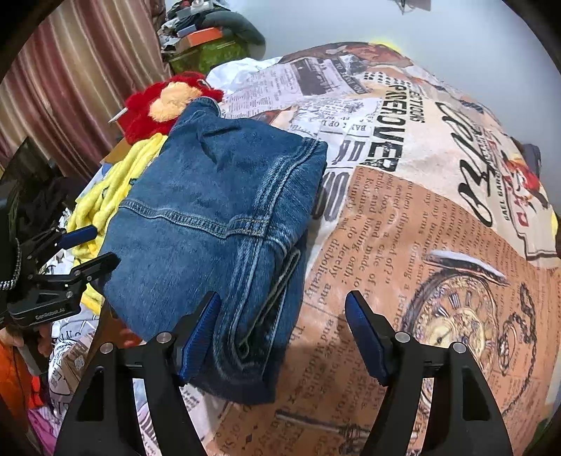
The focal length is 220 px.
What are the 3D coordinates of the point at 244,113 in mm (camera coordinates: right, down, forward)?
(-77, -250, 384)

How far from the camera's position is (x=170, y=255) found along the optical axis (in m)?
0.155

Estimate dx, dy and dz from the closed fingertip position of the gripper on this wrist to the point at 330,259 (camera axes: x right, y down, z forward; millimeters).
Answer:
(41, -16, 58)

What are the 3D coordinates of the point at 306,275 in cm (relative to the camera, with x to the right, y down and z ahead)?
(2.0, 3.3, 18.2)

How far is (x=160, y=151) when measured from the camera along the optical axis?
0.871ft

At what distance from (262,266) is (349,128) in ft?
0.771

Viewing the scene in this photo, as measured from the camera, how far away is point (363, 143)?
0.240 m

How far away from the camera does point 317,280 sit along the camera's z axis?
17.9cm

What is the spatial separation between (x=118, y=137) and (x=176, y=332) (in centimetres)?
119.2

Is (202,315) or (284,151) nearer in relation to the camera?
(202,315)

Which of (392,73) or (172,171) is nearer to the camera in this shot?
(172,171)

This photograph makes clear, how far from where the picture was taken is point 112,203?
0.279 metres

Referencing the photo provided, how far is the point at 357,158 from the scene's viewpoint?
23.0cm

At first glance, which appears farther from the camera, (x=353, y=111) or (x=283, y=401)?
(x=353, y=111)

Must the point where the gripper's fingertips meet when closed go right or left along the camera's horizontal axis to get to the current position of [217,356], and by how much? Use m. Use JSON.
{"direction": "left", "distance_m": 0.035}

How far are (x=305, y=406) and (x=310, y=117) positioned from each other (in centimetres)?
34.0

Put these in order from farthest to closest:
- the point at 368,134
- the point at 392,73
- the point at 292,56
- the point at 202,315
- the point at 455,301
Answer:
the point at 292,56 → the point at 392,73 → the point at 368,134 → the point at 455,301 → the point at 202,315

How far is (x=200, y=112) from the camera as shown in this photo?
0.834 feet

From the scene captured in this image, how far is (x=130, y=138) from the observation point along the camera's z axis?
40.9 cm

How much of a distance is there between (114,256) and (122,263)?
14 millimetres

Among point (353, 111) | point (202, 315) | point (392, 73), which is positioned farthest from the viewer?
point (392, 73)

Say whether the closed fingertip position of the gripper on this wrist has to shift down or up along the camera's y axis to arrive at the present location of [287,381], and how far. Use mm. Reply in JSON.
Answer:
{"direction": "down", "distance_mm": 66}

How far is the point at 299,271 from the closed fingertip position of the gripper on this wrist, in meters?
0.036

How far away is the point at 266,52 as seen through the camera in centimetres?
119.0

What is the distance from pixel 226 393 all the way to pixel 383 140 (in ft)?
0.982

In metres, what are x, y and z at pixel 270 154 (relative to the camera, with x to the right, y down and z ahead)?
(-0.009, -0.062, 0.155)

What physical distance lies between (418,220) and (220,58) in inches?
62.26
